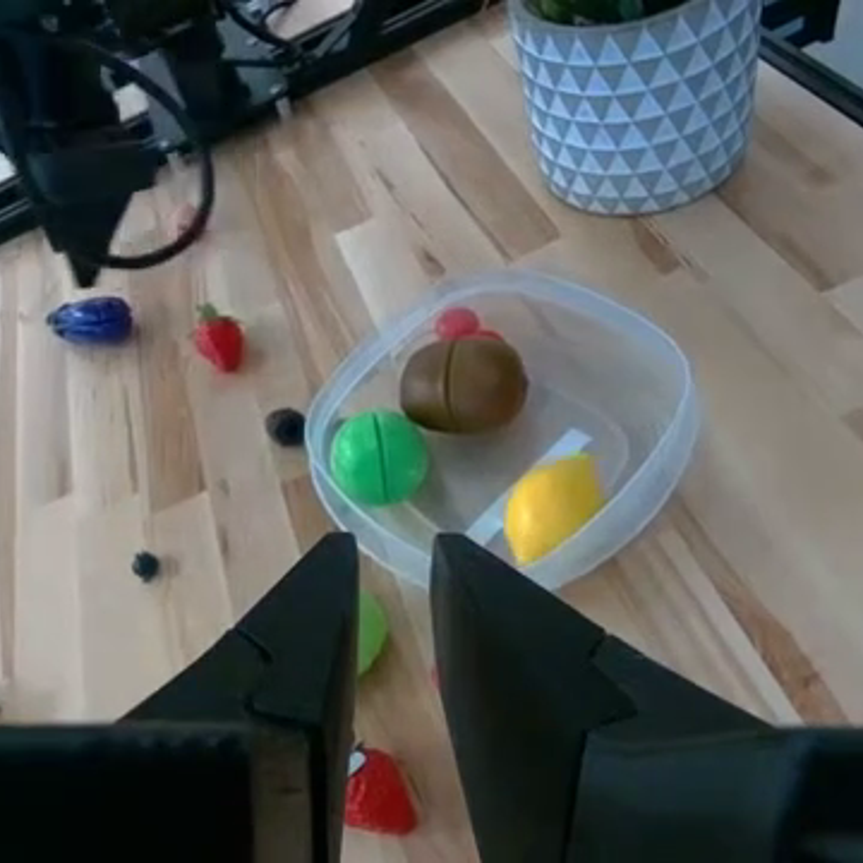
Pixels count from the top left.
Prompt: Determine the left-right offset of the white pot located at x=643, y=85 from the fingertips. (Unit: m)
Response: 0.150m to the right

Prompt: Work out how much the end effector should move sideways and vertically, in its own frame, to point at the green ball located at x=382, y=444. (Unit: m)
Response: 0.011m to the right; 0.075m down

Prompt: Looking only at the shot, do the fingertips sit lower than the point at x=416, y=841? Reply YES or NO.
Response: NO

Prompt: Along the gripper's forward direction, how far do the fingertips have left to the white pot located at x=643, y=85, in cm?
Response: 34.8cm

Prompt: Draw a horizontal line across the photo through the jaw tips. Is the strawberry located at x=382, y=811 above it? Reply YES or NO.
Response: NO

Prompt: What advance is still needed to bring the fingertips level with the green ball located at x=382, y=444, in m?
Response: 0.255m

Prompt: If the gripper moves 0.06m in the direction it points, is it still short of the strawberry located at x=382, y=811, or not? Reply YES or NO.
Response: YES

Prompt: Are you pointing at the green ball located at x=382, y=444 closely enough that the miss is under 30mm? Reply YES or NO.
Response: NO

